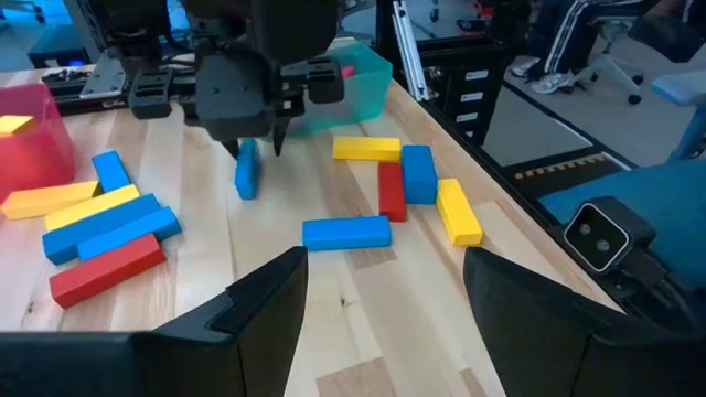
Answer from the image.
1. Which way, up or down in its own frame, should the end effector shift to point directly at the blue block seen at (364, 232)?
Down.
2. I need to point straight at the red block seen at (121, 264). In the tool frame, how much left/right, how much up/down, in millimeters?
Left 194 millimeters, then down 85 millimeters.
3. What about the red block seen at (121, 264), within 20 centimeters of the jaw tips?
No.
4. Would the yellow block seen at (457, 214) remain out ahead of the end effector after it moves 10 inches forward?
No.
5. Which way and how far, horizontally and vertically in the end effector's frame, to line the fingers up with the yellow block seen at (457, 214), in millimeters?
Right 79 millimeters, then down 65 millimeters.
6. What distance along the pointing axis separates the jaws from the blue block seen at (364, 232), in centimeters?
18.1 centimeters.
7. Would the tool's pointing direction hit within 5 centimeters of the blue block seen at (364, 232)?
No.
